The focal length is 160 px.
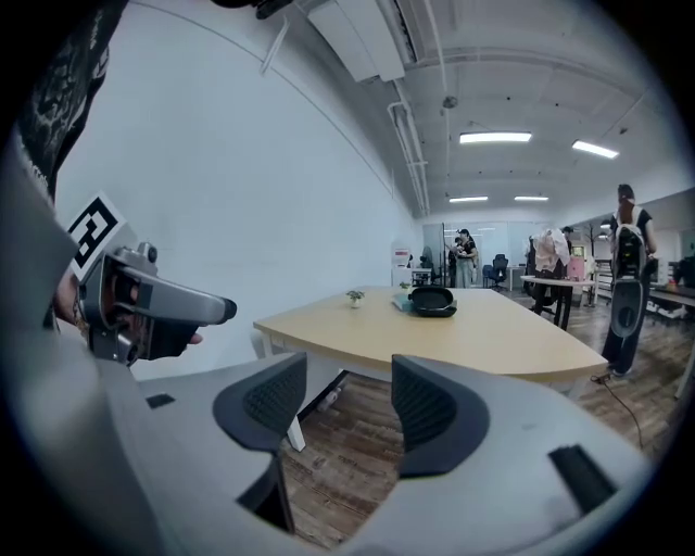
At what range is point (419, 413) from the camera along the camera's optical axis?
2.39 inches

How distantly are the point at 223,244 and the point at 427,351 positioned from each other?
727 millimetres

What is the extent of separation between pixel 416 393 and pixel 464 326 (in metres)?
0.512

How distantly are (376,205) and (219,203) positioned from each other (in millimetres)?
1839

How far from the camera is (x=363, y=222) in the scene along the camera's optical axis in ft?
5.313

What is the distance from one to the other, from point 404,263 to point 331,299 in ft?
6.390

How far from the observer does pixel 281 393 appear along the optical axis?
6.9cm

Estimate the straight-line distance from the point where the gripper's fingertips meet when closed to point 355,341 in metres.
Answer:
0.328

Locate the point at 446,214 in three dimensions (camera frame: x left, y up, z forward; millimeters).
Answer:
(-3231, 1952, 4691)

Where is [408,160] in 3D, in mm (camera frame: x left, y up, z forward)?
(-1101, 2057, 2499)

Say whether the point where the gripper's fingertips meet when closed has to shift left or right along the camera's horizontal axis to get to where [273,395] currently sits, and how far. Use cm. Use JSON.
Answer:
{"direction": "left", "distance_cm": 2.8}

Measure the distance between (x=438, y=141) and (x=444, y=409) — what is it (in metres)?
4.371

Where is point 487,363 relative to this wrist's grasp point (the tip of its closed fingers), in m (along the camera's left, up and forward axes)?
(-0.287, -0.126, 0.139)

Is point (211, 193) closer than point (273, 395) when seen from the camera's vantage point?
No

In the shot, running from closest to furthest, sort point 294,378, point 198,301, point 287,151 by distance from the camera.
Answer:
point 294,378
point 198,301
point 287,151

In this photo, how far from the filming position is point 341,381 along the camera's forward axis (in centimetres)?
119.6

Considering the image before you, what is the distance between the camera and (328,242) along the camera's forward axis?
110.7cm

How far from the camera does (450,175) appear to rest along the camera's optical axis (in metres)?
3.895

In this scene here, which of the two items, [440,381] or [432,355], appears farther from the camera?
[432,355]

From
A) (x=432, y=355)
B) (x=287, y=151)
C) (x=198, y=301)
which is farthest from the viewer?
(x=287, y=151)

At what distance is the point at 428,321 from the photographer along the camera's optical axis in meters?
0.508

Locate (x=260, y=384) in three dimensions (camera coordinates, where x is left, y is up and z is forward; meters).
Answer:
(0.037, -0.047, 0.057)

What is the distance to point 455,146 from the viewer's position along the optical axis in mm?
2710

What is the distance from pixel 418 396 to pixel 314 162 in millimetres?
1231

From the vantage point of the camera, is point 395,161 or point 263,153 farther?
point 395,161

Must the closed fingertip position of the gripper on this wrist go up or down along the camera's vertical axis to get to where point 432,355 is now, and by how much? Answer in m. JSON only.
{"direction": "down", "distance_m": 0.124}

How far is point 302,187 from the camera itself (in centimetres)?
87.4
